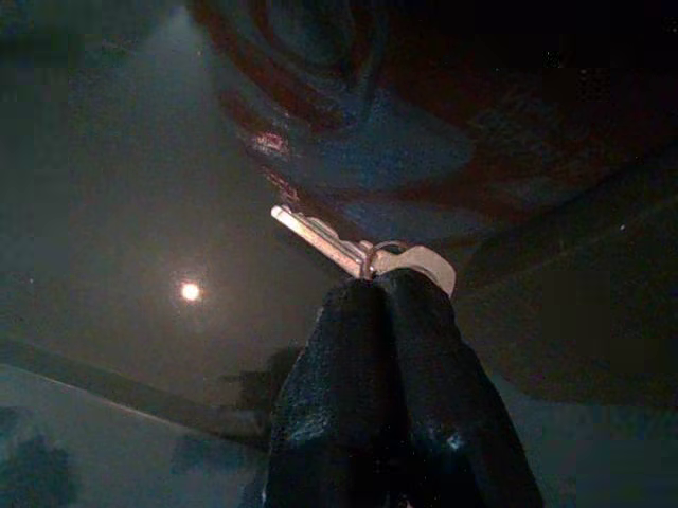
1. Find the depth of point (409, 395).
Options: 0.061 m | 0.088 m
0.061 m
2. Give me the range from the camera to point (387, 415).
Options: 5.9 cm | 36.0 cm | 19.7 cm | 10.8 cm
5.9 cm
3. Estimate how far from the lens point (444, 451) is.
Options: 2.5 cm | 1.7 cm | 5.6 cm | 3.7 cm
5.6 cm
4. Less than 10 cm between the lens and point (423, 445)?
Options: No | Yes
Yes
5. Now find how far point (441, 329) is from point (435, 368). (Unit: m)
0.009 m.
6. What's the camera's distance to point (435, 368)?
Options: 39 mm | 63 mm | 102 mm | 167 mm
63 mm
